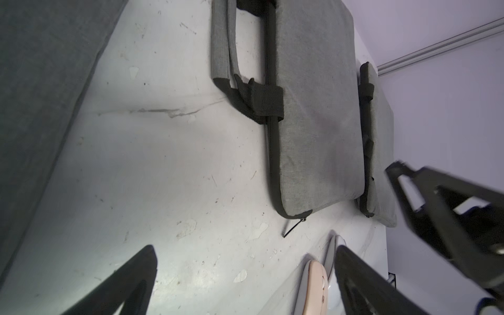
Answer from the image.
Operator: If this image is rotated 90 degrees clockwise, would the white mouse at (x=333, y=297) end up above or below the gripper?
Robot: below
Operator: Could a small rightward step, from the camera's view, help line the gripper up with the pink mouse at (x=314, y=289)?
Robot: yes
